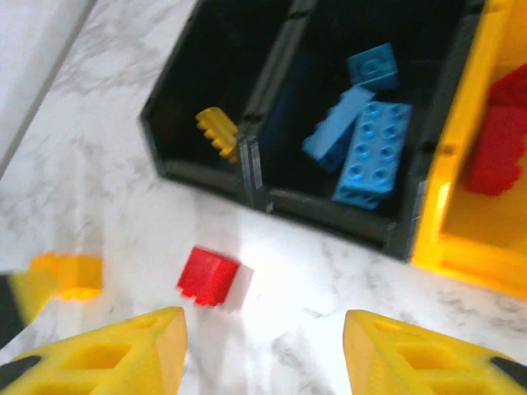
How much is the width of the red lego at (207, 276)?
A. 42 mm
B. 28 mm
A.
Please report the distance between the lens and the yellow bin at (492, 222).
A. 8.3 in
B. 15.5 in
A.
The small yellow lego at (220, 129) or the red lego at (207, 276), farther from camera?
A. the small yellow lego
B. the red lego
A.
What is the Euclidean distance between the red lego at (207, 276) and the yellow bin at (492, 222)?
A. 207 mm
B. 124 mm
A.
